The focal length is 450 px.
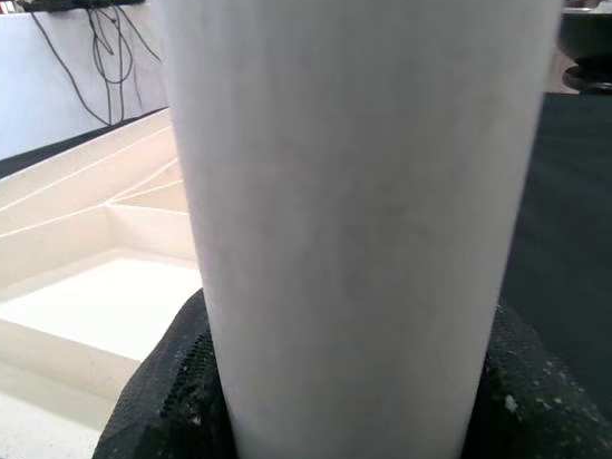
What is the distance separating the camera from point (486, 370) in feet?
0.204

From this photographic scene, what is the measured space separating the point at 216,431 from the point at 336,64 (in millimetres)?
49

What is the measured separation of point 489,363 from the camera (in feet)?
0.205

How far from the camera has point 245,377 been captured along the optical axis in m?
0.057

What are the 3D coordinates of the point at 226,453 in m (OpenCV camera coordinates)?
(-0.011, 0.031, 0.063)

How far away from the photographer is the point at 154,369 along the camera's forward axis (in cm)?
6.4

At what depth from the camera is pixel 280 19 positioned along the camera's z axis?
0.150ft

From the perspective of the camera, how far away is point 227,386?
0.060m

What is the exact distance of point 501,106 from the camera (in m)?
0.051

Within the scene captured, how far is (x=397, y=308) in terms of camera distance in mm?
52

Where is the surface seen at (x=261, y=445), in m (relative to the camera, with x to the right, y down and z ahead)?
(-0.006, 0.029, 0.061)

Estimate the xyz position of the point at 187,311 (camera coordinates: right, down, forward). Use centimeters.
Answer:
(-2.0, 1.4, 7.4)

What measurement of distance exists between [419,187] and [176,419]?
0.137 feet

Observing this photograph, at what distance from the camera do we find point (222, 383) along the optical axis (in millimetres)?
62

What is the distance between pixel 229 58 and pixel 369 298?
31mm
